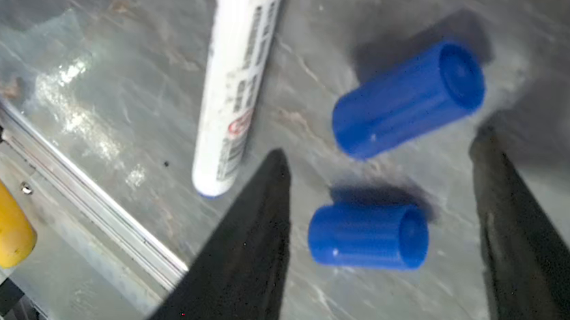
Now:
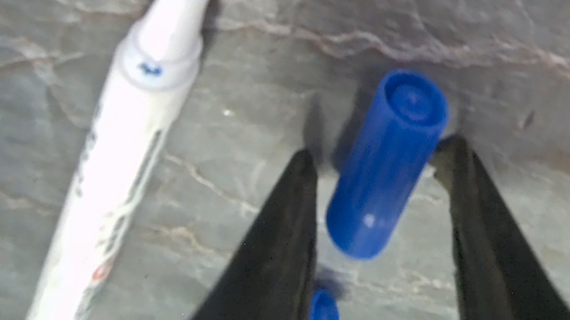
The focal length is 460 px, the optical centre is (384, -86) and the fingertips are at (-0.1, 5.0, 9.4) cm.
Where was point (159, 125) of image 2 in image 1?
[259, 1]
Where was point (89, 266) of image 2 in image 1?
[225, 120]
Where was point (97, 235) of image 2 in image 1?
[225, 92]
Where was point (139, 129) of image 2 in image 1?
[244, 1]
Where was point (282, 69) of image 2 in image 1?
out of view
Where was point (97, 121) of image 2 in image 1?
out of view
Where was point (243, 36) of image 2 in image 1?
out of view
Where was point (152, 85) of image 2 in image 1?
out of view
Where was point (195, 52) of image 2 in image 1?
out of view
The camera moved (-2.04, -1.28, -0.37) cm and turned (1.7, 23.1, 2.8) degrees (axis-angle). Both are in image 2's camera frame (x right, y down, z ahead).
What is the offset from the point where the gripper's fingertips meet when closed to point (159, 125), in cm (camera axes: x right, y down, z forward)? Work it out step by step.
Match in image 1: (259, 1)
Lens distortion: small
With the camera's turn undone = (259, 1) rotated by (-1.7, -23.1, -2.8) degrees = (25, 50)
Shift in x = 25 - 159 = -134 px
Pixels from centre = 25 - 384 = -359 px
Depth = (focal length · move right - pixels from centre · move ahead) / shift = (460 · (-2.04) - (-359) · (-0.37)) / (-134) = (-938.4 - 132.83) / (-134) = -1071.23 / (-134) = 8.0 cm
Right of the camera ≈ -3.9 cm
Down from the camera ≈ 3.5 cm
From the fingertips = (right, down, depth) - fingertips = (-3.9, 3.5, 8.0) - (-0.1, 5.0, 9.4) = (-3.8, -1.5, -1.4) cm
If I closed now, would that point be between the fingertips? no
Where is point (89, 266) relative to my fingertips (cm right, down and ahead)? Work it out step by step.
Match in image 1: (225, 120)
Lens distortion: small
With the camera's turn undone = (225, 120) rotated by (-1.7, -23.1, -2.8) degrees = (-23, 211)
Shift in x = -23 - 89 = -112 px
Pixels from centre = -23 - 384 = -407 px
Depth = (focal length · move right - pixels from centre · move ahead) / shift = (460 · (-2.04) - (-407) · (-0.37)) / (-112) = (-938.4 - 150.59) / (-112) = -1088.99 / (-112) = 9.7 cm
Right of the camera ≈ -6.3 cm
Down from the camera ≈ 7.0 cm
From the fingertips = (right, down, depth) - fingertips = (-6.3, 7.0, 9.7) - (-0.1, 5.0, 9.4) = (-6.2, 2.0, 0.3) cm
If I closed now, would that point be between the fingertips? no
